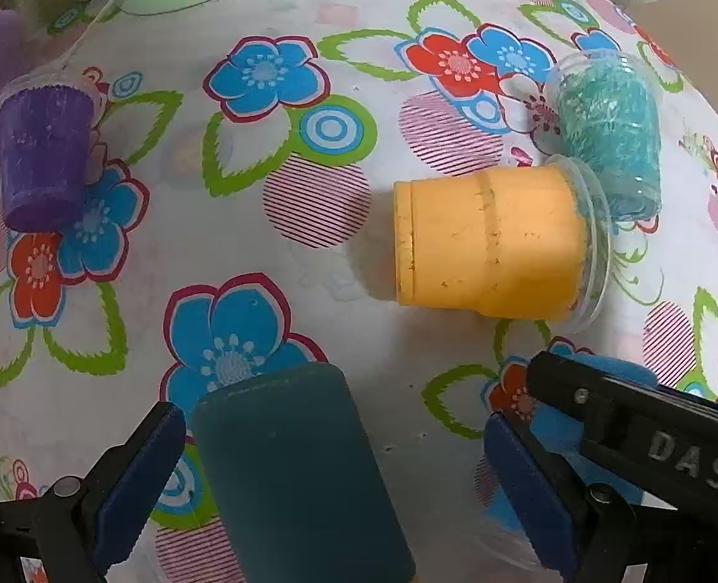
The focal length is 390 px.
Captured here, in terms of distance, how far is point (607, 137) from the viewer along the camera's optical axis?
15.6 centimetres

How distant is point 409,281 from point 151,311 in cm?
13.1

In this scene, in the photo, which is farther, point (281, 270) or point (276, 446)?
point (281, 270)

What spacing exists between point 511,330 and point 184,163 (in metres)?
0.20

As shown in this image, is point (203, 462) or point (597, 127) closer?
point (203, 462)

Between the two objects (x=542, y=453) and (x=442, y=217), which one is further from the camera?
(x=442, y=217)

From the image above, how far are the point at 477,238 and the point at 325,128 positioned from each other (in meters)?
0.12

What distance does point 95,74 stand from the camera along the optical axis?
216 mm

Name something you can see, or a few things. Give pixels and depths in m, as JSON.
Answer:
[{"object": "dark teal cup", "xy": [302, 503], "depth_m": 0.115}, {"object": "turquoise cup", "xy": [605, 129], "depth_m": 0.155}, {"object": "purple cup", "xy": [44, 153], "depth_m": 0.147}, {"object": "blue cup", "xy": [568, 426], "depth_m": 0.119}, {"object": "orange cup", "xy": [494, 243], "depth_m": 0.131}]

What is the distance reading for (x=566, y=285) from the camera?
0.419 feet

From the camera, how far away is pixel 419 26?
0.753 feet

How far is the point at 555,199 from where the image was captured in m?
0.13

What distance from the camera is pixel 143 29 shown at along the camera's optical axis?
0.746 feet

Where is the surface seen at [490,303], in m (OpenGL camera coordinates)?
(0.051, -0.004, -0.144)

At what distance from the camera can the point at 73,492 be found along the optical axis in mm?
60

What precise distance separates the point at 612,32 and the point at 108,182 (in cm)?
44.3

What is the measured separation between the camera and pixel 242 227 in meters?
0.19

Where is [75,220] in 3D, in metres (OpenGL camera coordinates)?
(-0.169, 0.044, -0.185)
